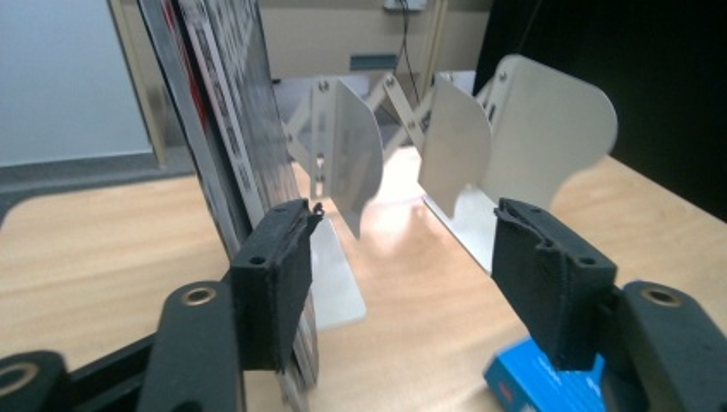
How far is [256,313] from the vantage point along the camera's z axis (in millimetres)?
73

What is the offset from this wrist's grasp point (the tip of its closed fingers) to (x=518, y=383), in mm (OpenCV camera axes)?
(91, 108, 127)

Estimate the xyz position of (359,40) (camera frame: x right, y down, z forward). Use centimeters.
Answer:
(-2.2, -68.9, 154.4)

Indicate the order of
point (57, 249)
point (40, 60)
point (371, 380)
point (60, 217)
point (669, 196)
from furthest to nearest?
point (40, 60)
point (669, 196)
point (60, 217)
point (57, 249)
point (371, 380)

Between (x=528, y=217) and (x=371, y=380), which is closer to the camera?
(x=528, y=217)

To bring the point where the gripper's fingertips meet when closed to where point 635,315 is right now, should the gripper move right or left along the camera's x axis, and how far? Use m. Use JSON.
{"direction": "right", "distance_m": 0.033}

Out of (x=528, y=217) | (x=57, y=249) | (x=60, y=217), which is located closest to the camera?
(x=528, y=217)

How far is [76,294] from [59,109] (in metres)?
1.34

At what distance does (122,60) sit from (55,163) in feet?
1.62

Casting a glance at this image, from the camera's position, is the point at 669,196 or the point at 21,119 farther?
the point at 21,119

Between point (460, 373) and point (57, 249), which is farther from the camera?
point (57, 249)

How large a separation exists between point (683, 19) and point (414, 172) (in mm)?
1187

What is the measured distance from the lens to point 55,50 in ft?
3.86

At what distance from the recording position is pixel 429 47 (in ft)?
5.52

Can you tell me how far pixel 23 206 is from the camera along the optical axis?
15.10 inches

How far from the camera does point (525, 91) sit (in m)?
0.40

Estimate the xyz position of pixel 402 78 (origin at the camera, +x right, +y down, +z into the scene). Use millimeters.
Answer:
(176, -597, 1735)

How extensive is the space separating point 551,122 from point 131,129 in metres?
1.52

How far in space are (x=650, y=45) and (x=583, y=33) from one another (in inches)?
11.23

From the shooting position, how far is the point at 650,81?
4.002 feet

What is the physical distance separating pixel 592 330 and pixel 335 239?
0.33m

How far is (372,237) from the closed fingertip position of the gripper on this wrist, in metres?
0.29

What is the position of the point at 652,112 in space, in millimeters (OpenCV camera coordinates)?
(959, -311, 1228)

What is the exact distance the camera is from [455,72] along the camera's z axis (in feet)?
6.01

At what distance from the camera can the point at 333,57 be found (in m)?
1.55

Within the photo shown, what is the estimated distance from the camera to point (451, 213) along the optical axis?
404 millimetres

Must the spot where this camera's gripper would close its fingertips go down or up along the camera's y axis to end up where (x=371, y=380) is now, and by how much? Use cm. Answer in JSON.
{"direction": "down", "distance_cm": 12.3}
